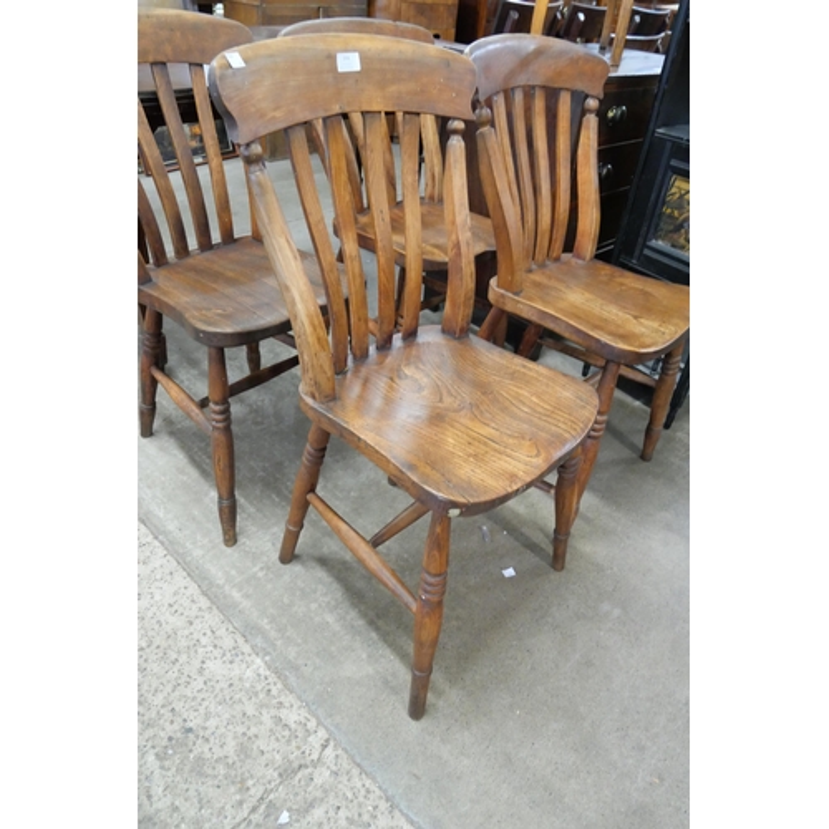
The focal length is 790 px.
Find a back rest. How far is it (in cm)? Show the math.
Location: (327, 103)
Endpoints: (334, 33), (377, 349)
Apparent size = √((377 − 334)² + (349 − 33)²) = 319 px
Actual size ≈ 43.8 cm
Distance = focal length × actual size / apparent size = 790 × 43.8 / 319 = 108.5 cm
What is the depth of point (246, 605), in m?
1.353
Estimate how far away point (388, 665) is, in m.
1.285
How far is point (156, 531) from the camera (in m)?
1.463
